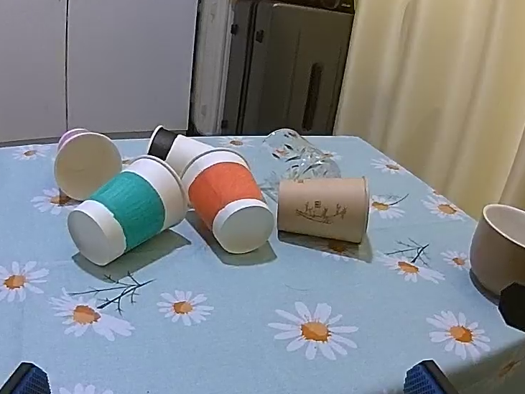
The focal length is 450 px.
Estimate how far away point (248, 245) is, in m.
0.406
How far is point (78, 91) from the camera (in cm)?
157.8
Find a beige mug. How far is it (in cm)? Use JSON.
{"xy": [513, 244], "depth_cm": 34.8}
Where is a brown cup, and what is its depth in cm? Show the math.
Position in the image: (329, 208)
Edge pixels: (322, 236), (324, 178)
Apparent span = √((324 − 322)² + (236 − 178)²) = 58 px
Actual span ≈ 5.7 cm
Depth = focal length × actual span ÷ apparent span = 450 × 5.7 ÷ 58 = 44.2 cm
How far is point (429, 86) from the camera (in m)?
1.138
